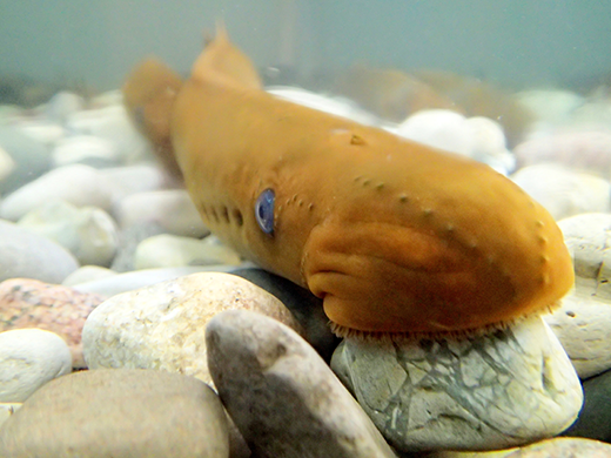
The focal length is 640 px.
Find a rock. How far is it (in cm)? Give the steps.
Position in the image: (463, 388)
Edges: (341, 378), (581, 390)
Size in the image = √((581 − 341)² + (390 − 378)²) = 240 px
Physical size ≈ 4.2 cm
Depth = focal length × physical size / size in the image = 640 × 4.2 / 240 = 11.2 cm
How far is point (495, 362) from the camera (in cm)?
11.1
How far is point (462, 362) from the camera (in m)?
0.112
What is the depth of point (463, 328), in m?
0.108
